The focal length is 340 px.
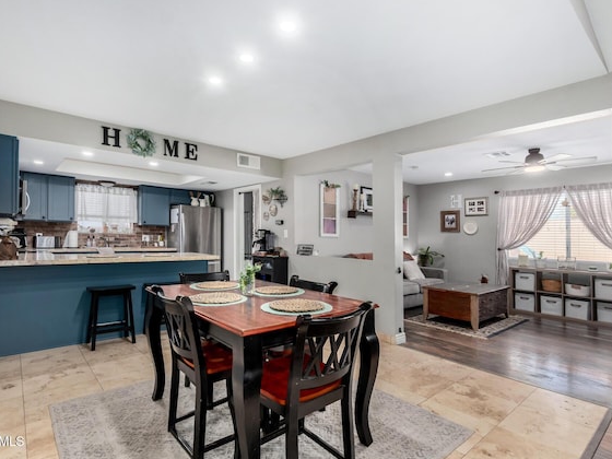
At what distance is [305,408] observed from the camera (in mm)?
1610

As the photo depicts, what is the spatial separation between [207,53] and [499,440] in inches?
121

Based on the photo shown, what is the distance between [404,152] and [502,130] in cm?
101

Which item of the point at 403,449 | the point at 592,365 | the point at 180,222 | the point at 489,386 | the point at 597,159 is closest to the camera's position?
the point at 403,449

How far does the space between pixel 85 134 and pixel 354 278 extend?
3.47 meters

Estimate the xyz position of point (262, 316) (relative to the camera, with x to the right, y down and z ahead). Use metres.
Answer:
(-0.23, 0.46, 1.76)

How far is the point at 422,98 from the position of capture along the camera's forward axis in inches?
119

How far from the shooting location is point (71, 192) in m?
5.40

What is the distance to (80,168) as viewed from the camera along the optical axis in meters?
4.91

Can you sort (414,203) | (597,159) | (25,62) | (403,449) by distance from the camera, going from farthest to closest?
(414,203)
(597,159)
(25,62)
(403,449)

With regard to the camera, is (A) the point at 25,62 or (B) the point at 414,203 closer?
(A) the point at 25,62

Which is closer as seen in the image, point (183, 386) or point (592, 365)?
point (183, 386)

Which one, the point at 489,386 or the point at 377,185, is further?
the point at 377,185

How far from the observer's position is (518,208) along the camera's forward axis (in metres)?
6.11

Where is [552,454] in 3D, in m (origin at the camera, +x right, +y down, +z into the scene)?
(1.40, 1.28, 1.96)

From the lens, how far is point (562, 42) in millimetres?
2154

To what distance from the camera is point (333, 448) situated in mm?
1885

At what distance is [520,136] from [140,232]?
6.34 m

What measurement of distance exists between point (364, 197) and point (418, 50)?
417 centimetres

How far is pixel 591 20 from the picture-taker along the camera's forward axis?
6.63 ft

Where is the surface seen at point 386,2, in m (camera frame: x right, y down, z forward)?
(0.42, -1.19, 1.77)

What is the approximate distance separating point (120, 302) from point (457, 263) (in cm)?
611

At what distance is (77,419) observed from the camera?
7.11 ft
